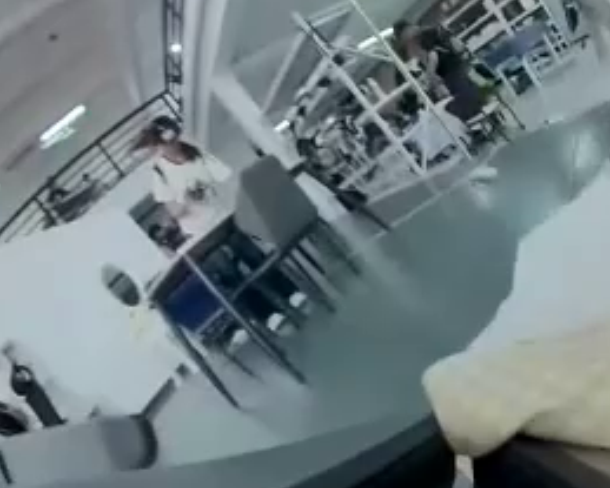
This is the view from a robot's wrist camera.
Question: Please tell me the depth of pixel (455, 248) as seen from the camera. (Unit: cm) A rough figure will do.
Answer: Pixel (455, 248) sits 140 cm from the camera.

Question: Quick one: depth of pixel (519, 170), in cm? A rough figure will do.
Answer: The distance from the camera to pixel (519, 170) is 150 cm.

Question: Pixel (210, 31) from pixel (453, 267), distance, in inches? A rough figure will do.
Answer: Pixel (210, 31) and pixel (453, 267) are 148 in apart.

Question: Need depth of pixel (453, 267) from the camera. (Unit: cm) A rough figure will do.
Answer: The distance from the camera to pixel (453, 267) is 128 cm.

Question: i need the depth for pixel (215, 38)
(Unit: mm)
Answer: Relative to the camera, pixel (215, 38) sits at a depth of 3765 mm.

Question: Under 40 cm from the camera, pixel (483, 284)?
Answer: no

